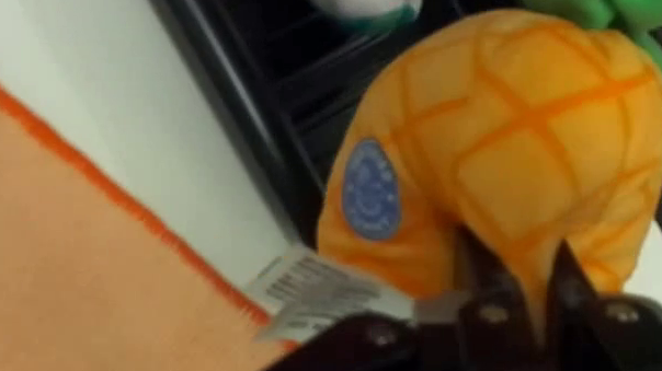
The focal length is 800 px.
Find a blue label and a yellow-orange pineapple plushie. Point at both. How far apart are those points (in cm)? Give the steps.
Blue label: at (371, 178), depth ≈ 17.5 cm
Yellow-orange pineapple plushie: at (508, 140), depth ≈ 15.4 cm
Gap across the image ≈ 2.7 cm
Depth gap = 17.5 - 15.4 = 2.1 cm
Straight-line distance = √(gap across the image² + depth gap²) = √(2.7² + 2.1²) = 3.4 cm
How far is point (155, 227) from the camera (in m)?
0.26
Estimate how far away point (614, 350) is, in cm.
11.6
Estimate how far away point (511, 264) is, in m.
0.15
